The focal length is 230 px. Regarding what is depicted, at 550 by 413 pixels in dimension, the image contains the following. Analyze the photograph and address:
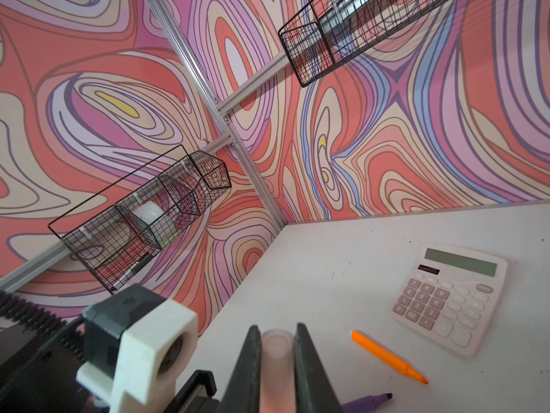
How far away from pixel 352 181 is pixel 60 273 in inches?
29.17

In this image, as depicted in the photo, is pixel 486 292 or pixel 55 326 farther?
pixel 486 292

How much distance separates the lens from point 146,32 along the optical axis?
0.675 m

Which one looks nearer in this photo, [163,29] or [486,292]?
[486,292]

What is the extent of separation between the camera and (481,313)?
0.314 m

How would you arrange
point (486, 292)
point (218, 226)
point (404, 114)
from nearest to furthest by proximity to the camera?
point (486, 292)
point (404, 114)
point (218, 226)

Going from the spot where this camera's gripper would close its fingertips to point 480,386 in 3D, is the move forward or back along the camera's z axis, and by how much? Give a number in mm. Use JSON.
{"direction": "forward", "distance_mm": 181}

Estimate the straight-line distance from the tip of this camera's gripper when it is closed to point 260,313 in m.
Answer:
0.520

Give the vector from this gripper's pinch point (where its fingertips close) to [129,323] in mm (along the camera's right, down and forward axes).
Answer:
(-68, 2, 15)

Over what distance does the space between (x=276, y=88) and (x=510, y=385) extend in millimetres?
690

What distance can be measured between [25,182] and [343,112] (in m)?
0.724

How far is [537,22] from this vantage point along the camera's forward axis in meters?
0.348

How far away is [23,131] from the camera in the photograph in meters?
0.484

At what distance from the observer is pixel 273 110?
0.702m

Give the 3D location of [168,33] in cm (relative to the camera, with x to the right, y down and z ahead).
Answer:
(-33.0, -50.4, 71.4)

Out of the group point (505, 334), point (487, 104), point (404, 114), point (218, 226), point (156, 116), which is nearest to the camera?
point (505, 334)

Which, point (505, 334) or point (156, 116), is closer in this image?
point (505, 334)

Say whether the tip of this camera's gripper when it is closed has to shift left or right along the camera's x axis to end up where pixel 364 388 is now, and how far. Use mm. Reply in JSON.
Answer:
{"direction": "right", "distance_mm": 131}

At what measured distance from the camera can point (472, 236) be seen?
0.439 meters

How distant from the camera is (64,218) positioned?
0.512 m

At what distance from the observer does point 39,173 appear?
0.494 meters

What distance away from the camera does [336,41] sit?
0.491m

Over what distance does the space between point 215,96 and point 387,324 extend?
0.775 meters

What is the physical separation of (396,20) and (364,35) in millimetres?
58

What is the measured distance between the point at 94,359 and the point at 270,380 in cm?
10.0

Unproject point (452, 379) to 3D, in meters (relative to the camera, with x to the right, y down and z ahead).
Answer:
(0.224, 0.205, 0.293)

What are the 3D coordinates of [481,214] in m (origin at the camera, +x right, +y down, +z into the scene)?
(0.417, 0.016, 0.468)
